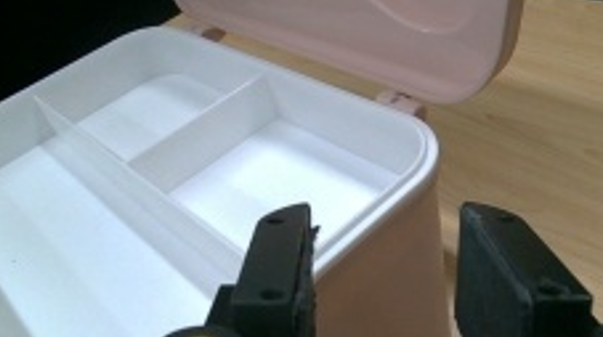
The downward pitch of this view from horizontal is 37 degrees.
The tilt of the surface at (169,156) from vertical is 14 degrees.
